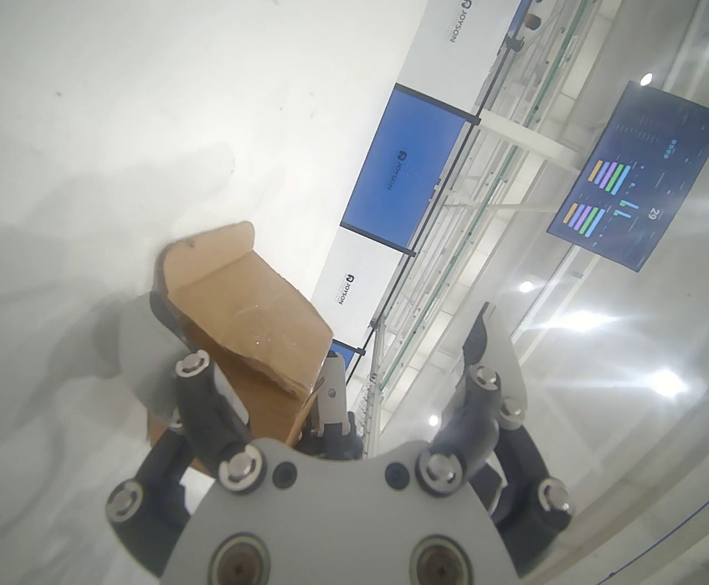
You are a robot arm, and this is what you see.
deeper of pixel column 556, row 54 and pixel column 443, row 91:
Pixel column 556, row 54.
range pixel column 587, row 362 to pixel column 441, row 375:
265 cm.
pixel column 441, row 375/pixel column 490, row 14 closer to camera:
Pixel column 490, row 14.
